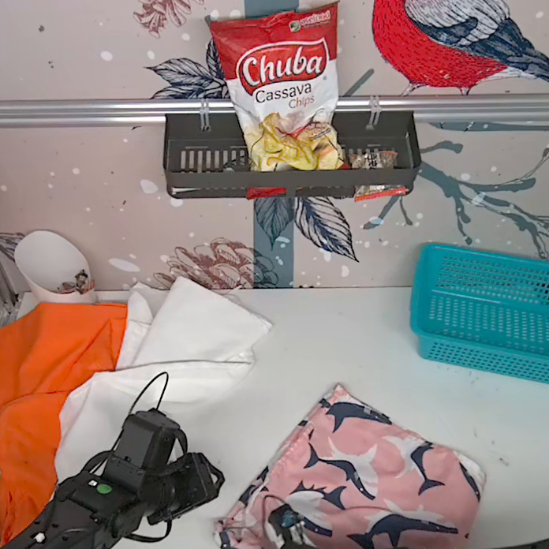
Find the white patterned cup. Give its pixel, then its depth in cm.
(55, 270), 112.3 cm
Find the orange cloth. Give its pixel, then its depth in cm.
(21, 375), 107.5 cm
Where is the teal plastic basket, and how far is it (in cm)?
(538, 319), 117.9 cm
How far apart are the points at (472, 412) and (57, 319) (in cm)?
80.0
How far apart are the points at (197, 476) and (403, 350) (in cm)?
55.6
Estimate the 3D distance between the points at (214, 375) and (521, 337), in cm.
62.6
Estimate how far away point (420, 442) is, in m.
0.992
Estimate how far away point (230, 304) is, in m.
1.167
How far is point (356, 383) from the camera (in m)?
1.077
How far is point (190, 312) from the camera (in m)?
1.153
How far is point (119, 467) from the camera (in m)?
0.660
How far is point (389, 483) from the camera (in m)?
0.933
